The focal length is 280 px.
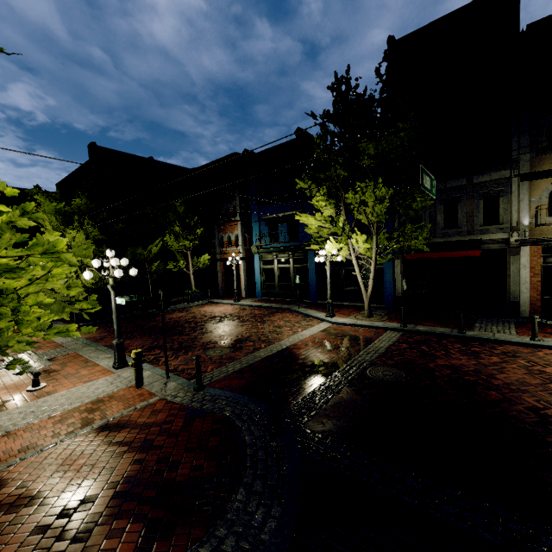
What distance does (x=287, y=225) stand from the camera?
20.1m

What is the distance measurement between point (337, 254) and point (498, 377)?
798cm

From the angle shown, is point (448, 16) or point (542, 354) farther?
point (448, 16)

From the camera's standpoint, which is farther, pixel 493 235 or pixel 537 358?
pixel 493 235

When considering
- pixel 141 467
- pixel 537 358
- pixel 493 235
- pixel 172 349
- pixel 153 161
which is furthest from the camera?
pixel 153 161

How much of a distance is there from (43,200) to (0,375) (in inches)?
392

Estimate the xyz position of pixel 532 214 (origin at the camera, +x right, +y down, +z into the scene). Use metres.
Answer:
(11.27, -2.71, 12.12)

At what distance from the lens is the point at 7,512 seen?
369 centimetres

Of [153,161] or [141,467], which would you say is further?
[153,161]

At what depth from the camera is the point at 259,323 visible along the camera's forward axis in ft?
46.8

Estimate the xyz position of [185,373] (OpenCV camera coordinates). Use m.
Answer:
(-2.72, 2.93, 8.32)

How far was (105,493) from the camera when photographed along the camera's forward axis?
3.89m

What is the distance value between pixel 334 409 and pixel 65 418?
228 inches

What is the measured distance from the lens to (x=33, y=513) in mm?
3652

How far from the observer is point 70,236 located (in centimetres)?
1477

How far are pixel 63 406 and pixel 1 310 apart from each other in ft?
19.3

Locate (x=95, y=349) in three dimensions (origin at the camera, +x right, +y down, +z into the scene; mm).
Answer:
(-7007, 2860, 10703)

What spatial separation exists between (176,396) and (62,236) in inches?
494

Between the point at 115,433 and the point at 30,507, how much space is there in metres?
1.57

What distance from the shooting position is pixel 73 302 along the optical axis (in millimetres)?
2520

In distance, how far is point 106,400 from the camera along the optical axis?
663cm

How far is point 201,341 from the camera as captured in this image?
1158 cm

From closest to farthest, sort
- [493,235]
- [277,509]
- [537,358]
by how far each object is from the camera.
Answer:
[277,509], [537,358], [493,235]
